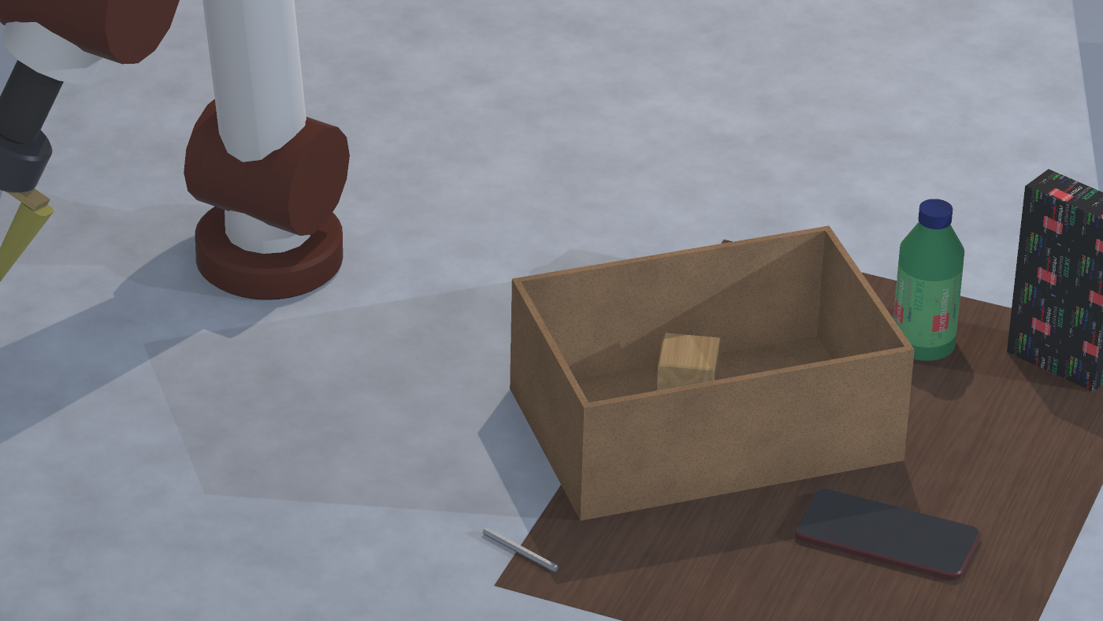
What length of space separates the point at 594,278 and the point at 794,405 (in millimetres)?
228

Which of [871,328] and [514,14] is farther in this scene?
[514,14]

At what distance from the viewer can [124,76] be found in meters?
3.871

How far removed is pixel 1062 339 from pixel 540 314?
1.553 feet

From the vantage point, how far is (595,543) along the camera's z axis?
326.8cm

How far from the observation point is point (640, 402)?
3.240 meters

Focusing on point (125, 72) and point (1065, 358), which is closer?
point (1065, 358)

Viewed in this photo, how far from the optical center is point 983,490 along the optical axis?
334.0 cm

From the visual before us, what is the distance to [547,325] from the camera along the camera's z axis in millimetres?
3413

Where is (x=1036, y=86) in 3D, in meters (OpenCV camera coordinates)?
(0.492, -0.227, 3.894)

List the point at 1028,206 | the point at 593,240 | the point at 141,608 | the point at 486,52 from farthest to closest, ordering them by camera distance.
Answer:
the point at 486,52, the point at 593,240, the point at 1028,206, the point at 141,608

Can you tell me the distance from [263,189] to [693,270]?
0.401m

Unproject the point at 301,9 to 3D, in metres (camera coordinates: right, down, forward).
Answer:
(-0.260, -0.313, 3.988)

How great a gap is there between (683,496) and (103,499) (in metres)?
0.500

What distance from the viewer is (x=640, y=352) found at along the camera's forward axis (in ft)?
11.364

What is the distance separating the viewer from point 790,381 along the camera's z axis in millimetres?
3279

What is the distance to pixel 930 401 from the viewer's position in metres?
3.446
